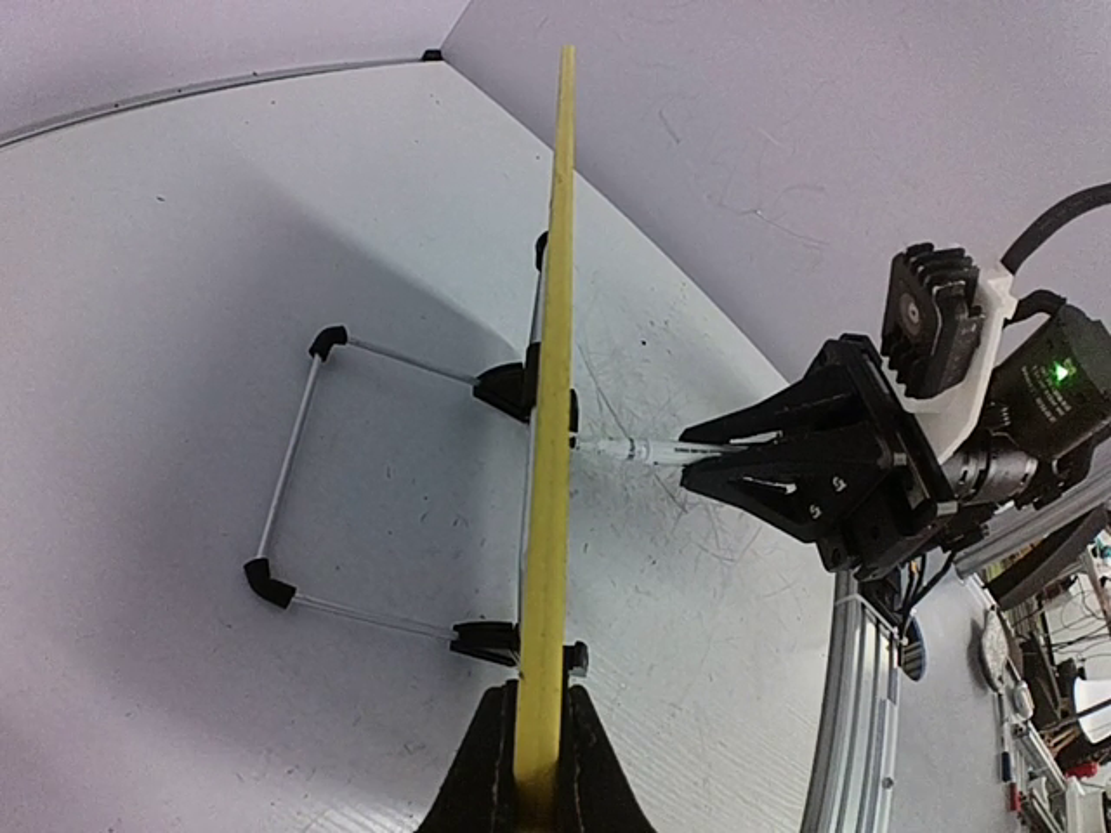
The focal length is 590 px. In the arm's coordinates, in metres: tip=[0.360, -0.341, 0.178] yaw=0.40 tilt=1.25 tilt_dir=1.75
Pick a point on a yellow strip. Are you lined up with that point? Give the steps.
Yellow strip: pixel (545, 568)
Where the gripper would land if it went straight down: (312, 768)
Offset right in the picture ≈ -0.013 m (measured parallel to the ground, though from here the point appears right of the landing spot)
Offset up in the picture ≈ 0.014 m
Picture right, in the arm's axes = (cos(yaw), sin(yaw)) = (cos(0.40), sin(0.40)) = (0.921, 0.389)
Picture up, in the arm's axes = (-sin(yaw), cos(yaw)) = (-0.389, 0.921)
Move = offset right · picture right + offset up · picture up = -0.013 · (0.921, 0.389) + 0.014 · (-0.389, 0.921) = (-0.017, 0.008) m
Goal = tip + move = (0.360, -0.341) + (-0.017, 0.008) = (0.343, -0.333) m
Length of the move = √((-0.017)² + 0.008²) = 0.019 m
Lined up (within 0.02 m)? 0.019 < 0.02, so yes
